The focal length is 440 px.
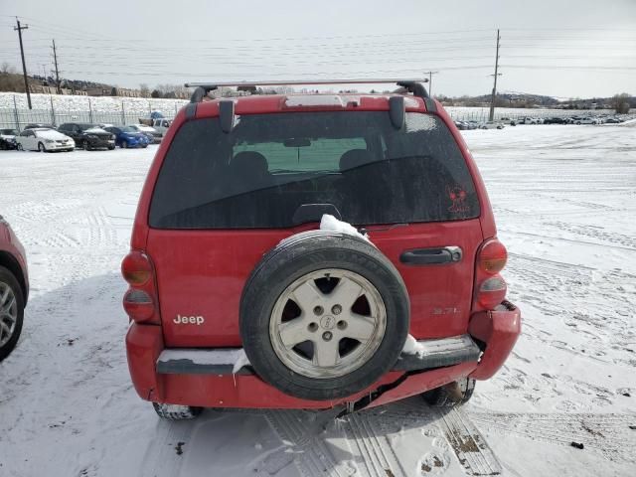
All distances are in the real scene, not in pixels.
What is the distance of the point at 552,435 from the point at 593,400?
1.98 feet

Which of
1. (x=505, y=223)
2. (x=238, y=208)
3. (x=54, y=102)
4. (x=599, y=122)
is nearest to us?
(x=238, y=208)

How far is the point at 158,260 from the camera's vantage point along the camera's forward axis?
91.4 inches

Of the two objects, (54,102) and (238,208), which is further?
(54,102)

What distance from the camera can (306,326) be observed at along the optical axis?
6.86 feet

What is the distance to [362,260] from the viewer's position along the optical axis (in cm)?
203

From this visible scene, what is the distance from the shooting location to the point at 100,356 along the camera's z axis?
12.9ft

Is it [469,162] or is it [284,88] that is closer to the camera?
[469,162]

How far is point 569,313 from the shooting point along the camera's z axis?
4.59 m

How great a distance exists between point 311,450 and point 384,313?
3.80 ft

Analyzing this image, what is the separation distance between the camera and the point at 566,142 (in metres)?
30.4

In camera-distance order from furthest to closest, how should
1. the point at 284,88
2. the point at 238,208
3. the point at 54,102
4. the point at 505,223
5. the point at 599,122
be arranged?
1. the point at 599,122
2. the point at 54,102
3. the point at 505,223
4. the point at 284,88
5. the point at 238,208

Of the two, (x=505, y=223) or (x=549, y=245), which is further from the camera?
(x=505, y=223)

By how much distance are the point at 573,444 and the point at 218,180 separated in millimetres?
2709

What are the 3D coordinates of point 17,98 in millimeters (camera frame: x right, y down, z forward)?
(-39397, -18298, 57781)

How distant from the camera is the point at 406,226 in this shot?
234cm

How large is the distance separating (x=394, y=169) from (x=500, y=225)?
6428 millimetres

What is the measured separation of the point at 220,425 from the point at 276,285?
148cm

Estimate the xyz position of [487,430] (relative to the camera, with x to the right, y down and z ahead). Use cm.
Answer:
(111, 126, 289)

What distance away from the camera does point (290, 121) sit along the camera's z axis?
247 cm

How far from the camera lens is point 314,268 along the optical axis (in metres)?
2.02

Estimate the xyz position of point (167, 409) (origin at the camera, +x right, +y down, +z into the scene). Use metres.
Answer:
(-0.98, 1.11, 2.86)

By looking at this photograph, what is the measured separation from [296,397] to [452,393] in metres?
1.35
